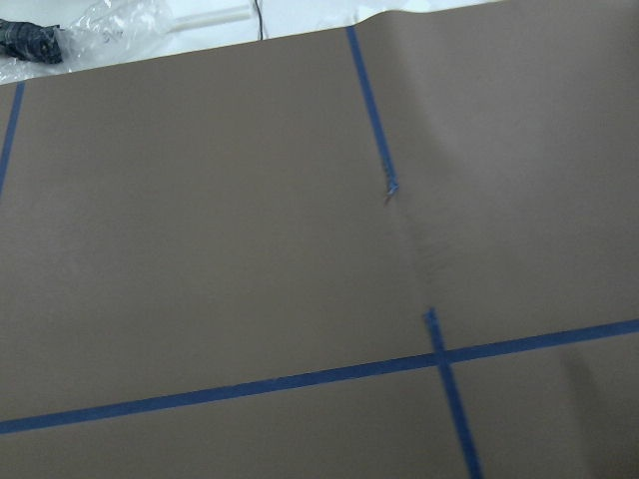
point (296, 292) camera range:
405 millimetres
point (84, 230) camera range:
454 millimetres
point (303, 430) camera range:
354 millimetres
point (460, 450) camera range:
338 millimetres
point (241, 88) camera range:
520 millimetres
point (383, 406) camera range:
357 millimetres
